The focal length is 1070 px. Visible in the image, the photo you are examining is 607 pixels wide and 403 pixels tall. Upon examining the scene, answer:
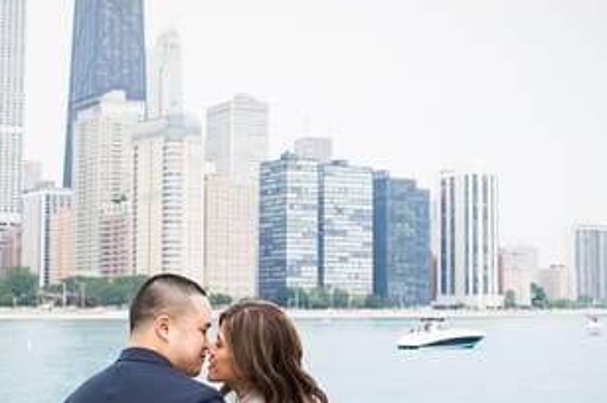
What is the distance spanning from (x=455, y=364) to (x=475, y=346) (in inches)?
799

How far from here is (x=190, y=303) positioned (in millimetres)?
3455

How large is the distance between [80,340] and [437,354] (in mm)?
26391

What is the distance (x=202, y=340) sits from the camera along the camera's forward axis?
3.50 metres

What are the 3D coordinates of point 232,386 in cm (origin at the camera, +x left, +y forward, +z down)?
(25, 369, 65)

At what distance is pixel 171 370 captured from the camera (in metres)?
3.33

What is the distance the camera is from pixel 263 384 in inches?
140

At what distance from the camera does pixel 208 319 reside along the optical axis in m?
3.52

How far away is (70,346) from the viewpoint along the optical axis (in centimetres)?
6882

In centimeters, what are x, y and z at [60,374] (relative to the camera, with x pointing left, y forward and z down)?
(1033, 4451, 737)

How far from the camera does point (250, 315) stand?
143 inches

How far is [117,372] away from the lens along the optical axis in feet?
11.0

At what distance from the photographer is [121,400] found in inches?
131

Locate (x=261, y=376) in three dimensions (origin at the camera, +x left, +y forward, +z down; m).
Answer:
(0.14, 3.56, 0.59)
